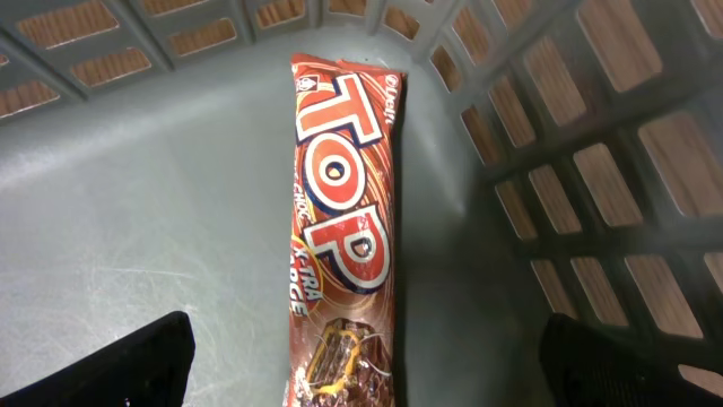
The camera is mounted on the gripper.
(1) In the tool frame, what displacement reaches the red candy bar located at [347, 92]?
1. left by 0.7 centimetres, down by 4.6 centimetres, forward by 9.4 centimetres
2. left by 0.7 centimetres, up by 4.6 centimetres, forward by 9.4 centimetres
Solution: 2
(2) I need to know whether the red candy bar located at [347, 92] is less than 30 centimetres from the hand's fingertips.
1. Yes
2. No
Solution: 1
